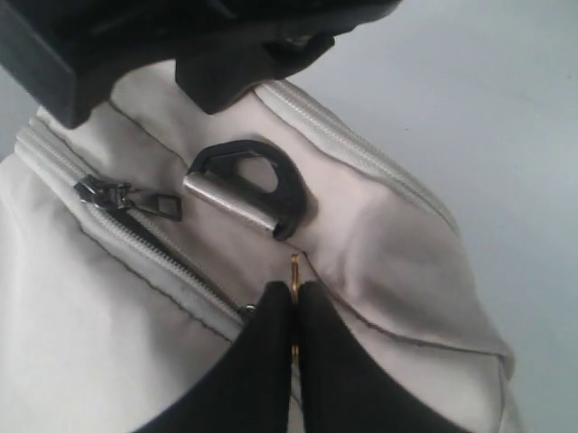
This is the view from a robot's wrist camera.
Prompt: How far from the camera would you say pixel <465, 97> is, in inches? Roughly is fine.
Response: 16 inches

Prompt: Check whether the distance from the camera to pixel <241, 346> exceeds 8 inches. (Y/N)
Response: N

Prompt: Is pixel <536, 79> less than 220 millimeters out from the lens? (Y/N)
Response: N

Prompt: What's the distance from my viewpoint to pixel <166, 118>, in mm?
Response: 172 millimeters

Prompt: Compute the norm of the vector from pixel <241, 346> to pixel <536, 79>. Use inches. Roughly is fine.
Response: 16 inches

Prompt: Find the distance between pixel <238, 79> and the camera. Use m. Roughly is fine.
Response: 0.14 meters

